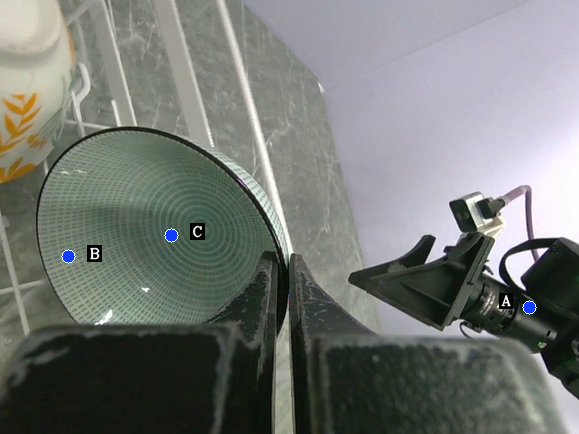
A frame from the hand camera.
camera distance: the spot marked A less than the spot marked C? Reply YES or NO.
NO
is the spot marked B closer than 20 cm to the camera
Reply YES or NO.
YES
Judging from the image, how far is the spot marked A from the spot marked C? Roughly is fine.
37 cm
